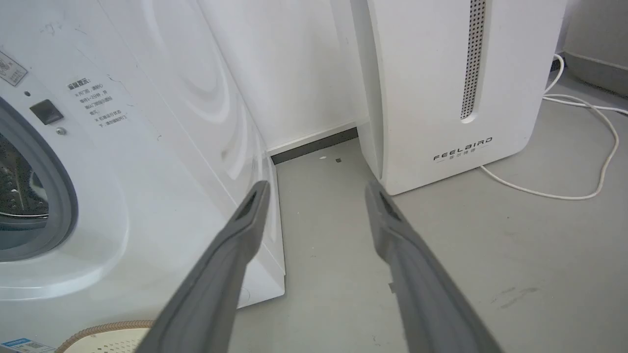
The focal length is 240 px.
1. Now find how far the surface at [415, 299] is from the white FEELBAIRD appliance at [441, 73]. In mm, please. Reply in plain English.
Estimated: 461 millimeters.
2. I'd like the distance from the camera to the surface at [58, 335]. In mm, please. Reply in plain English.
I'd say 458 millimeters.
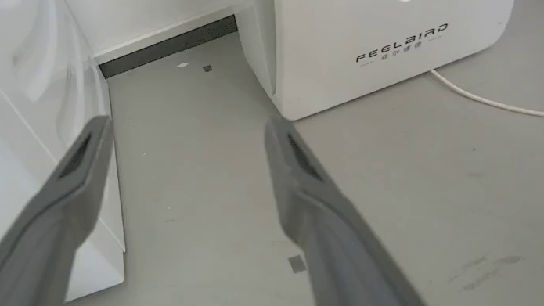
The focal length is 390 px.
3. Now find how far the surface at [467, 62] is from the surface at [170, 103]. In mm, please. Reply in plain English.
Estimated: 524 millimeters.
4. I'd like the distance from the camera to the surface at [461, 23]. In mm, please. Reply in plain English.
I'd say 621 millimeters.
